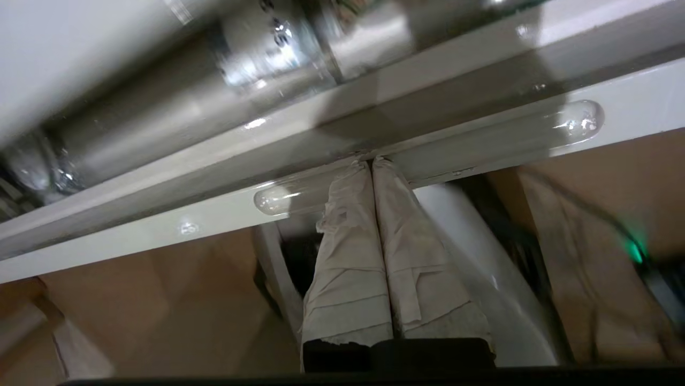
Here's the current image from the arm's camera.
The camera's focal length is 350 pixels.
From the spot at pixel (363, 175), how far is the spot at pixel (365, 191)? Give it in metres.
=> 0.008 metres
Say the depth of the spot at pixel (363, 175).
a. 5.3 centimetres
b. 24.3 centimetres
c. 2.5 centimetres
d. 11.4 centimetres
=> d
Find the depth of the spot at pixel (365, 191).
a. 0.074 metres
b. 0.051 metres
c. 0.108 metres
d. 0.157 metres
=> c
